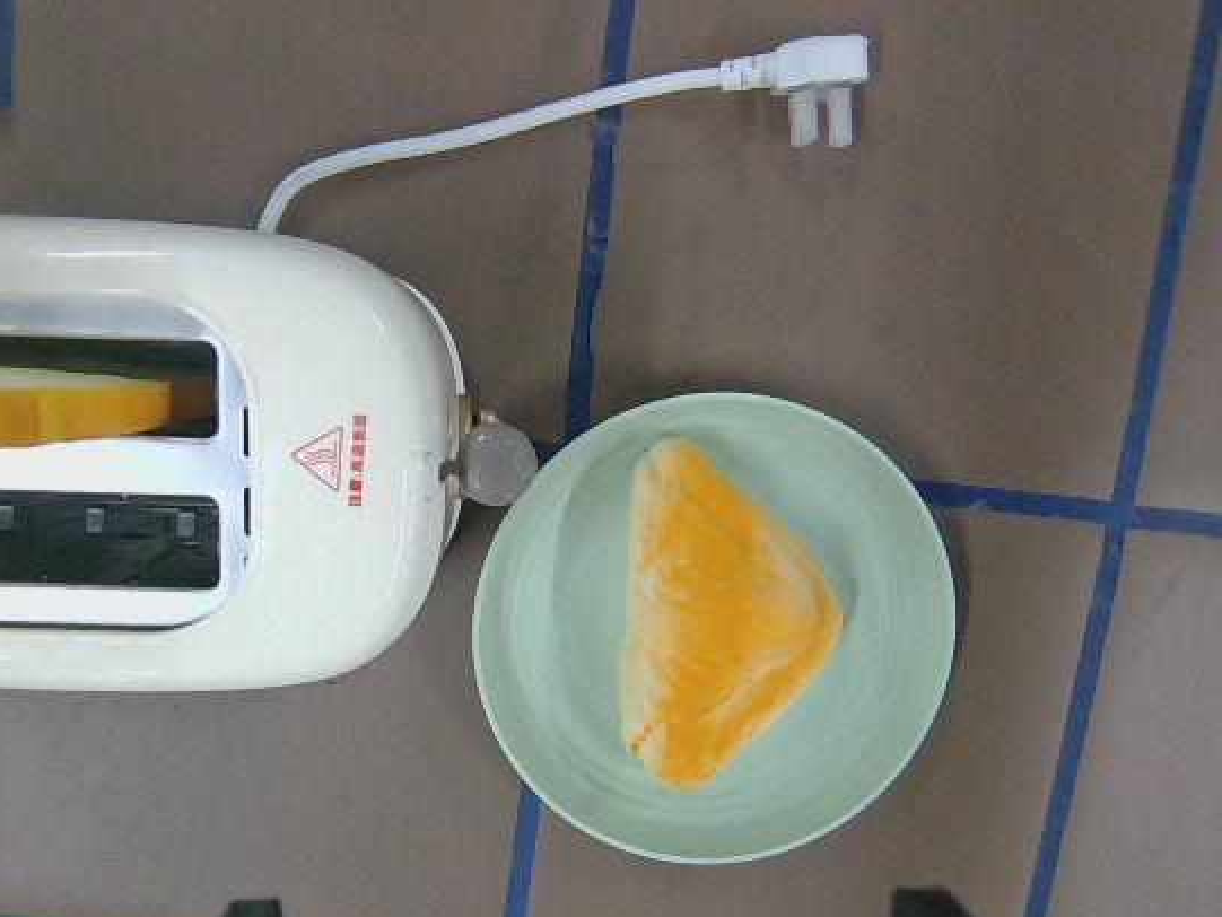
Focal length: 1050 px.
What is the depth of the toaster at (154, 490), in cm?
28.6
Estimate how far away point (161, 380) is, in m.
0.29
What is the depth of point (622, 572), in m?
0.44
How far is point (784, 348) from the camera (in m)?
0.43
